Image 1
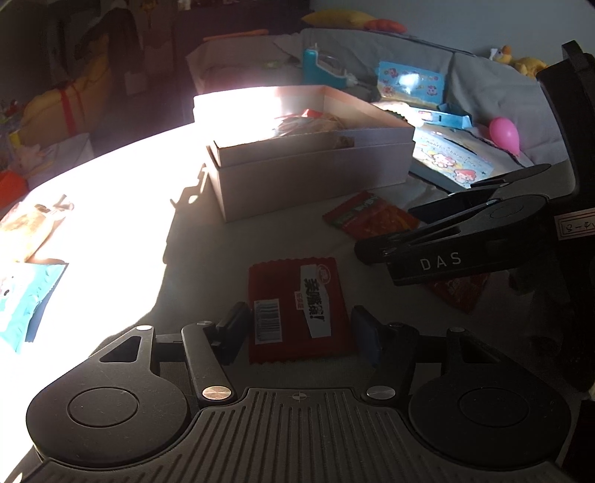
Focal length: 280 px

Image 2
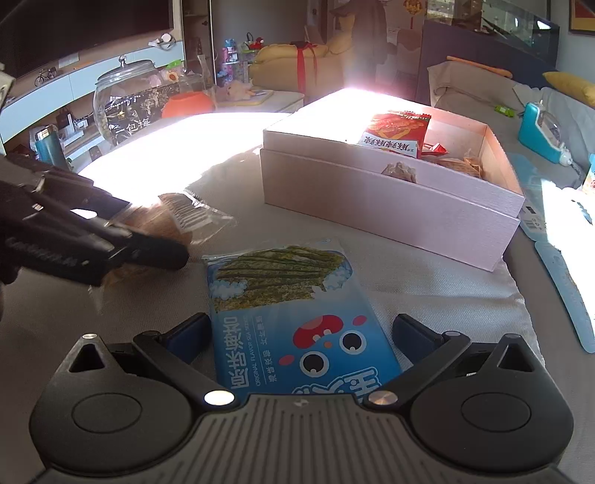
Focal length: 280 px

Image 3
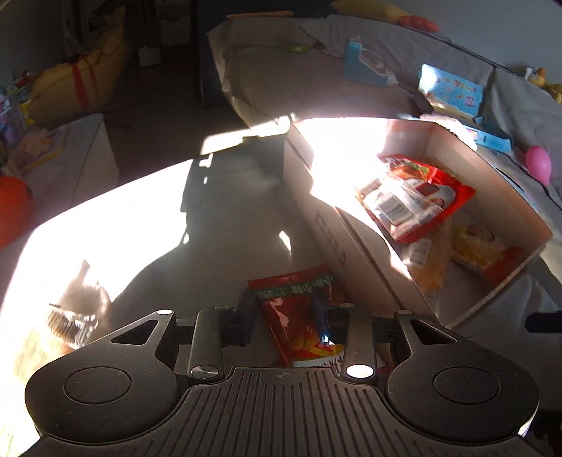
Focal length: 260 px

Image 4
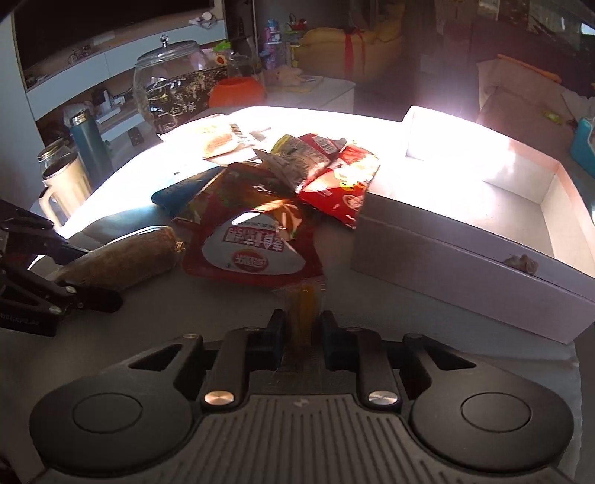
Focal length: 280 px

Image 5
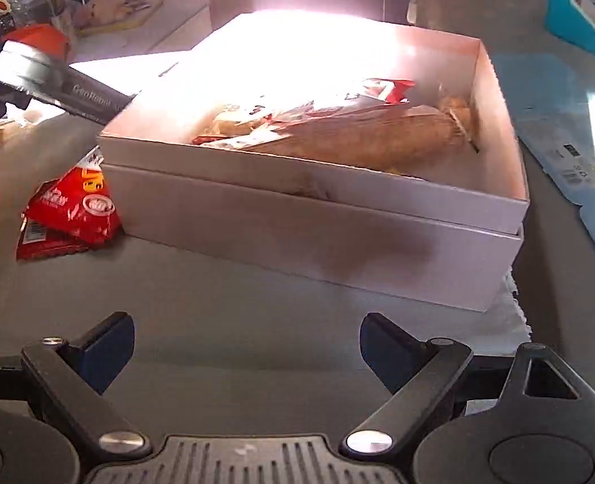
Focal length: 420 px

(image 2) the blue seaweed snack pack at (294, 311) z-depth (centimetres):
15
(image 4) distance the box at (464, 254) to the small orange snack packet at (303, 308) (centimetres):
12
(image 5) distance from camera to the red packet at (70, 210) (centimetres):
22
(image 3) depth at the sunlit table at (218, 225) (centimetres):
22
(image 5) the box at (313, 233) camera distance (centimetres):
19
